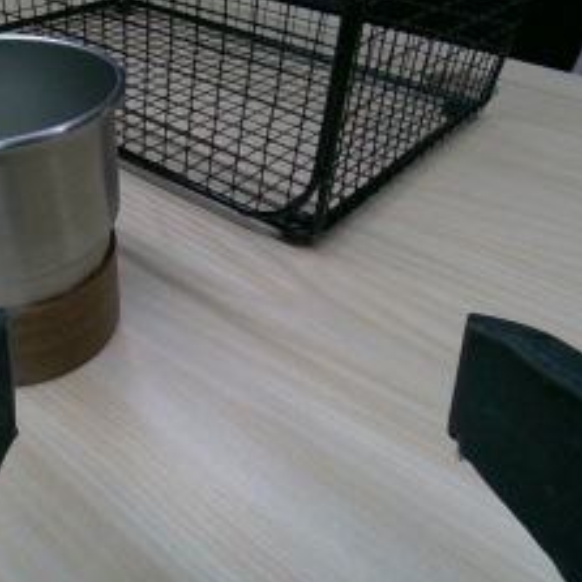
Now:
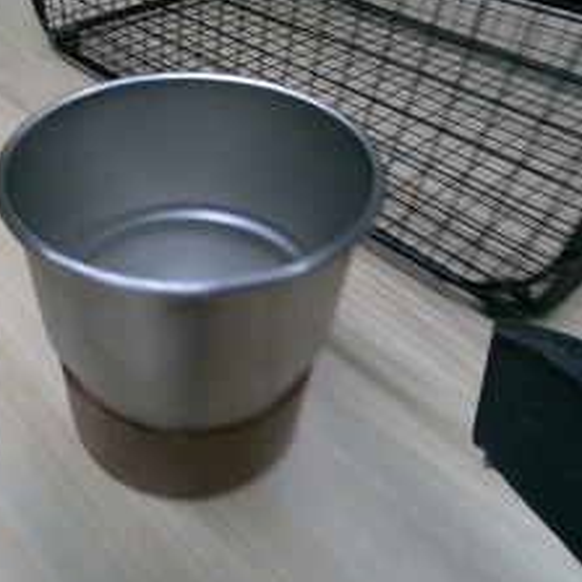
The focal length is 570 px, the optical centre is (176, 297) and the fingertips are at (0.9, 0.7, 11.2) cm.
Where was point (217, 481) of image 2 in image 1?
[38, 363]
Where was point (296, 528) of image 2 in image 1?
[119, 404]
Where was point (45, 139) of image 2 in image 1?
out of view
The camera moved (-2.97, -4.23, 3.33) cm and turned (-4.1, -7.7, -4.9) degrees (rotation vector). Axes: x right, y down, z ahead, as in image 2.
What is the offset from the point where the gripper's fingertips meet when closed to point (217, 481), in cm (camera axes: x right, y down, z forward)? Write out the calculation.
Match in image 1: (38, 363)
Lens distortion: small
With the camera's turn undone = (38, 363) rotated by (4.1, 7.7, 4.9) degrees = (114, 312)
Parallax in y = 312 - 481 = -169 px
Pixels from centre = 312 - 297 = 15 px
Depth = (focal length * move down - pixels from centre * move ahead) / parallax = (570 * (-4.23) - 15 * 3.33) / (-169) = (-2411.1 - 49.95) / (-169) = -2461.05 / (-169) = 14.6 cm
Right of the camera = (x - centre x) * depth / focal length = (217 - 176) * 14.6 / 570 = 1.1 cm
Down from the camera = (y - centre y) * depth / focal length = (481 - 297) * 14.6 / 570 = 4.7 cm
Offset = (right, down, depth) - fingertips = (1.1, 4.7, 14.6) - (0.9, 0.7, 11.2) = (0.2, 4.0, 3.4) cm
Between the fingers? no
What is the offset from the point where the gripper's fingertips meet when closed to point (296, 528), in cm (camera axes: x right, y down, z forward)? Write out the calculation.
Match in image 1: (119, 404)
Lens distortion: small
With the camera's turn undone = (119, 404) rotated by (4.1, 7.7, 4.9) degrees = (189, 360)
Parallax in y = 360 - 528 = -168 px
Pixels from centre = 360 - 297 = 63 px
Depth = (focal length * move down - pixels from centre * move ahead) / parallax = (570 * (-4.23) - 63 * 3.33) / (-168) = (-2411.1 - 209.79) / (-168) = -2620.89 / (-168) = 15.6 cm
Right of the camera = (x - centre x) * depth / focal length = (296 - 176) * 15.6 / 570 = 3.3 cm
Down from the camera = (y - centre y) * depth / focal length = (528 - 297) * 15.6 / 570 = 6.3 cm
Offset = (right, down, depth) - fingertips = (3.3, 6.3, 15.6) - (0.9, 0.7, 11.2) = (2.4, 5.6, 4.4) cm
Between the fingers? no
